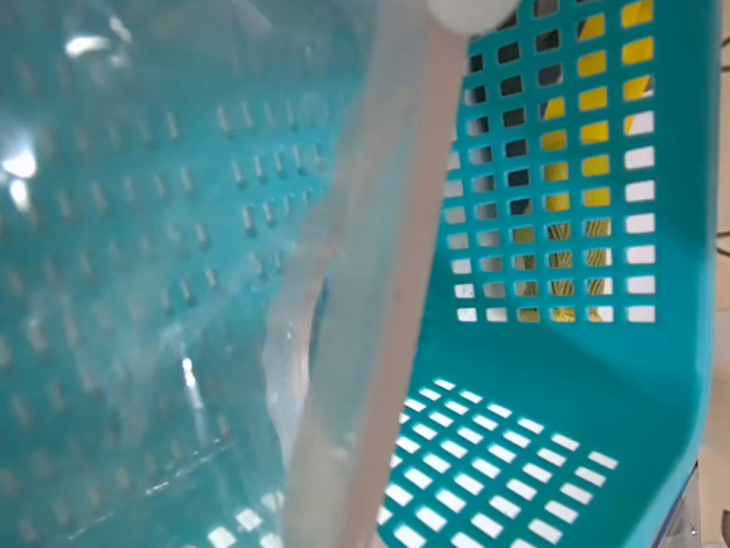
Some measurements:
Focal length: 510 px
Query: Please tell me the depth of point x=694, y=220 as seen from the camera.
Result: ~0.217 m
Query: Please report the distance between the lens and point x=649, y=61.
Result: ~0.217 m
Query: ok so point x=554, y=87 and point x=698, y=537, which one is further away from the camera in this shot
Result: point x=698, y=537
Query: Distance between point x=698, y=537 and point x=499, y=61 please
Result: ~0.627 m
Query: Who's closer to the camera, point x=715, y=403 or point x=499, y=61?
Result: point x=499, y=61
